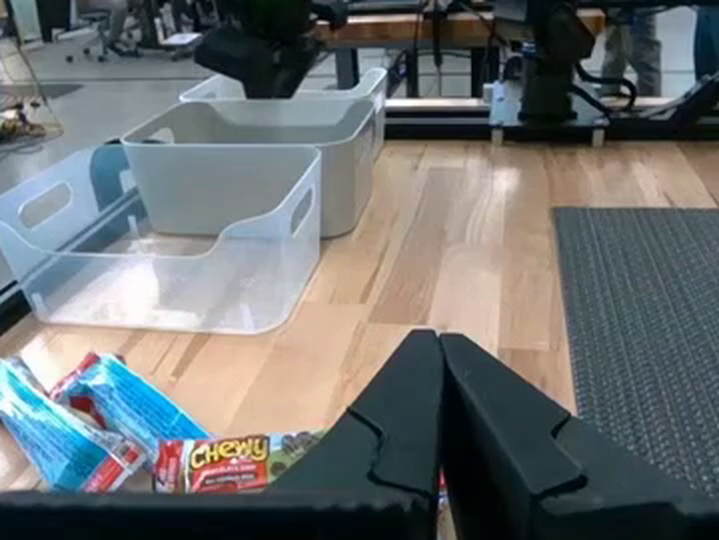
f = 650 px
Say which is nearer to the lens: the point at <92, 89> or the point at <592, 335>. -> point at <592, 335>
I'd like to know the distance between the point at <660, 259> and the point at <92, 89>. Report lengths in metres. -> 4.749
What's the depth to the point at <354, 255> in metres? -> 0.502
depth from camera for the point at <660, 259>
Report lengths in metres. -> 0.452
Can you measure the point at <14, 509> to the point at <592, 335> in metres? -> 0.381
distance from camera to the point at <282, 233> in metres? -> 0.394
the camera and the point at <14, 509> less than 0.08 metres apart? Write 1 for yes and 0 for no. -> 1
